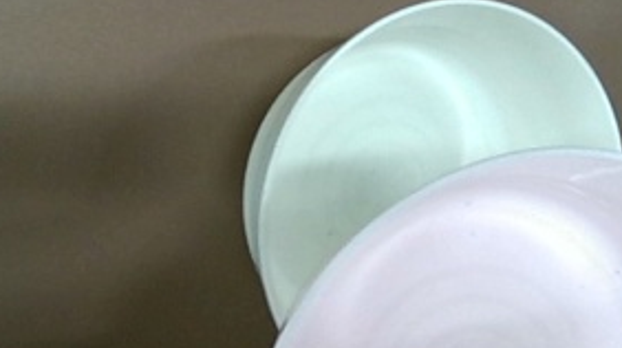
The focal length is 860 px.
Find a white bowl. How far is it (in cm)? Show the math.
Pixel: (451, 84)
Edges: (245, 217), (573, 45)
Apparent size = √((573 - 245)² + (217 - 45)²) = 370 px
True size ≈ 10.9 cm
Distance from the camera = focal length · true size / apparent size = 860 · 10.9 / 370 = 25.3 cm
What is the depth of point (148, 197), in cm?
25.1
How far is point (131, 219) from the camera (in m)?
0.249
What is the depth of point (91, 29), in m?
0.239
